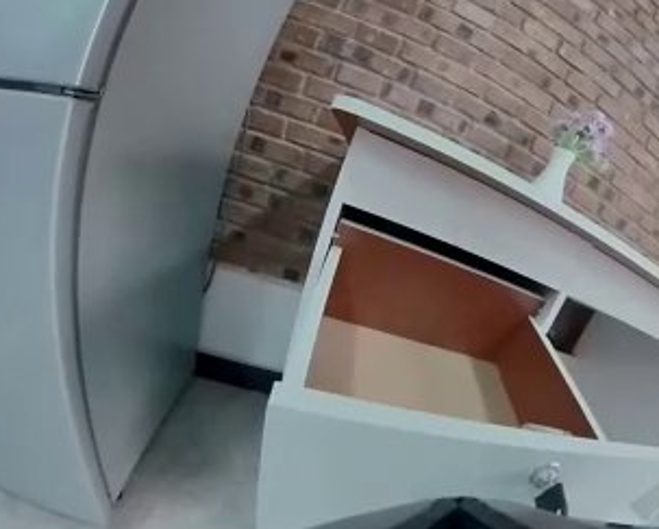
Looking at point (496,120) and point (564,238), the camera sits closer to point (564,238).
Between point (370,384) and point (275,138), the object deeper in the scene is point (275,138).
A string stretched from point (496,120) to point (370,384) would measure 0.786 meters.
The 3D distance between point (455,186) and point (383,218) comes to 0.089 meters.
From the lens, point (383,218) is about 0.384 meters away.
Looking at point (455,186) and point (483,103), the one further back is point (483,103).
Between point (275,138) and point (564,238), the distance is 0.728 meters.
